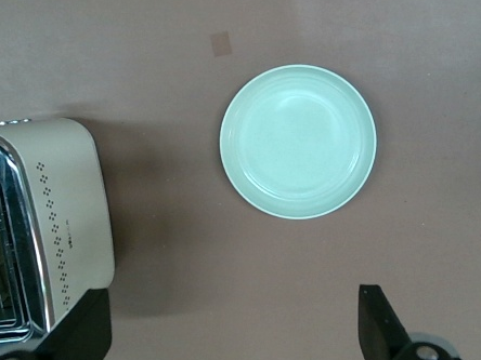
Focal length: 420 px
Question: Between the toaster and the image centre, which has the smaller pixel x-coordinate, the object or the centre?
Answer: The object.

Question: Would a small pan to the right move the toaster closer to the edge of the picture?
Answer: Yes.

